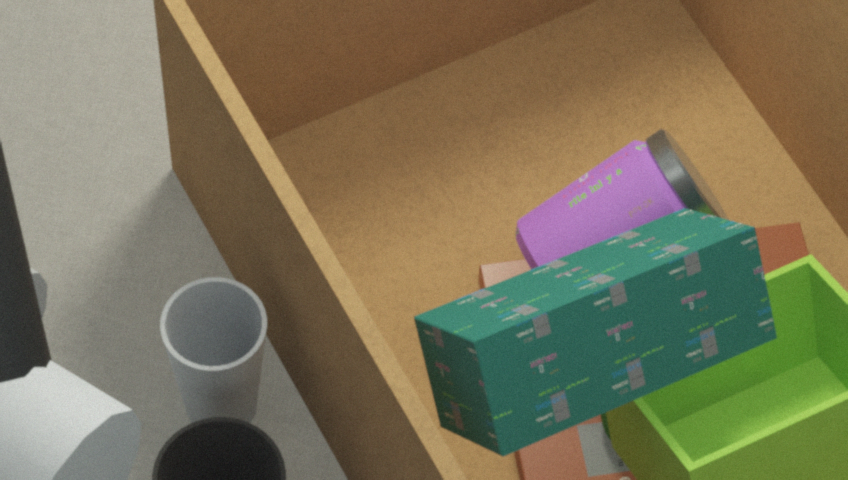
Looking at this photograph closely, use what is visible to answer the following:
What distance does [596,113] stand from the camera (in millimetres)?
1777

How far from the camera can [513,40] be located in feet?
5.93

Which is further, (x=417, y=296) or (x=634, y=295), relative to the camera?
(x=417, y=296)

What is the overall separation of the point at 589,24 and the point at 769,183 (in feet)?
0.59

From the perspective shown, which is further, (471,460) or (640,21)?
(640,21)

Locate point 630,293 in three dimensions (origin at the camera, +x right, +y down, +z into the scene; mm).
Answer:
(118, 30, 1431)

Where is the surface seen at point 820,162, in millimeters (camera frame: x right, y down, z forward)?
(272, -53, 1720)

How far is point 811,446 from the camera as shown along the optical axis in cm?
147.4

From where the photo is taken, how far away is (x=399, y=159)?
175.3 cm

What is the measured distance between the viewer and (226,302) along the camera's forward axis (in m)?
1.59

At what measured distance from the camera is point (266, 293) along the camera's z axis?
5.334ft

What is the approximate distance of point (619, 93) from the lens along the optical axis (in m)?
1.79

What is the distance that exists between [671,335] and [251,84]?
389mm

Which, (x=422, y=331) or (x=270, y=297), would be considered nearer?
(x=422, y=331)

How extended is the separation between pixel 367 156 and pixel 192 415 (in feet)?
0.79

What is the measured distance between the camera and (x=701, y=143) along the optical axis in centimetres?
176.6

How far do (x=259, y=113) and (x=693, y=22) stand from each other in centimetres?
33.0

